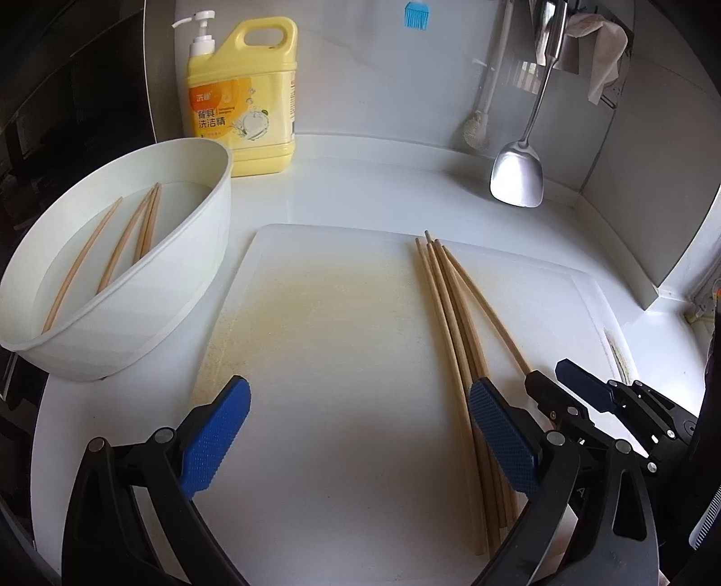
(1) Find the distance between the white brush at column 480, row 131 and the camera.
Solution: 333 mm
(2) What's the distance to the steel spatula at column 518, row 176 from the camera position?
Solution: 320 mm
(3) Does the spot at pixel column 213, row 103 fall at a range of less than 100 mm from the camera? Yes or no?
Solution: No
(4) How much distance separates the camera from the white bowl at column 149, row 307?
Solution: 130 mm
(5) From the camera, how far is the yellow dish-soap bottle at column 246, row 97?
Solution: 238 mm
